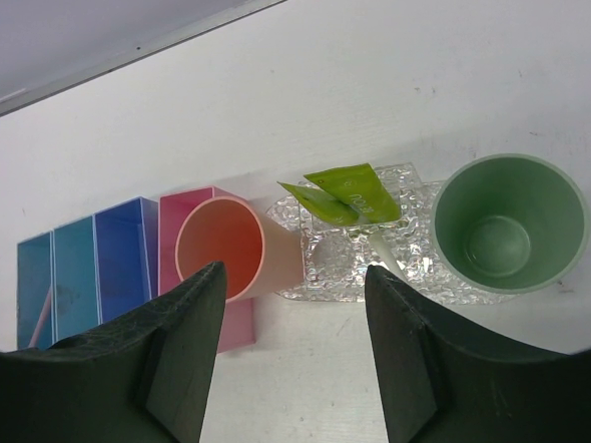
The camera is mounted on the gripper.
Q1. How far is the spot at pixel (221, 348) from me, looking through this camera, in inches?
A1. Its depth is about 15.0 inches.

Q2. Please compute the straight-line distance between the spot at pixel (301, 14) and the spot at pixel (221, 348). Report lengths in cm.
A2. 39.8 centimetres

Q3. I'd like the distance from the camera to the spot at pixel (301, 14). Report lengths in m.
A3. 0.483 metres, roughly.

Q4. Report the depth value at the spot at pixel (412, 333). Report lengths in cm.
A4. Roughly 8.7 centimetres from the viewpoint.

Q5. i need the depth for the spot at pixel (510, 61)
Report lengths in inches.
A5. About 14.7 inches.

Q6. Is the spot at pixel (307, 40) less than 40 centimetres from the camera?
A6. no

